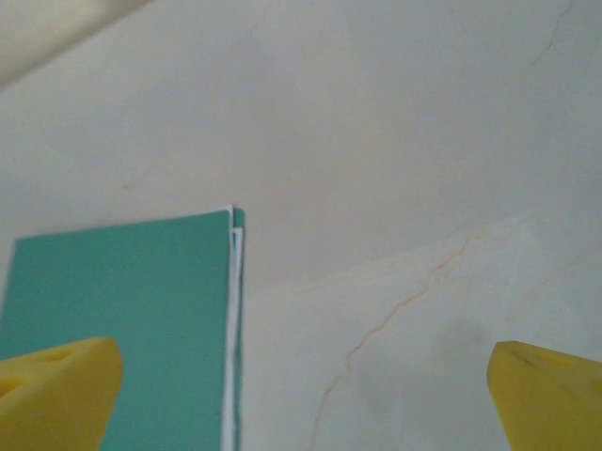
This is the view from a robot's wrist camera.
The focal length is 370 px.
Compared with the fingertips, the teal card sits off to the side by 11.9 centimetres left.
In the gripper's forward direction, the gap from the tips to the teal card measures 17.3 centimetres.
